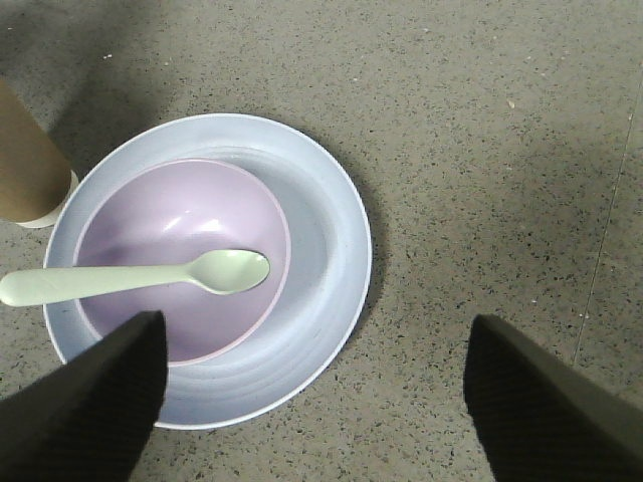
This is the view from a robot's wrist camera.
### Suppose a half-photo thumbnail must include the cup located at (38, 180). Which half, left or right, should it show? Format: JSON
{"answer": "left"}

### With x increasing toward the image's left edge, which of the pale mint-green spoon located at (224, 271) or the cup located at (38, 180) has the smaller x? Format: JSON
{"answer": "the pale mint-green spoon"}

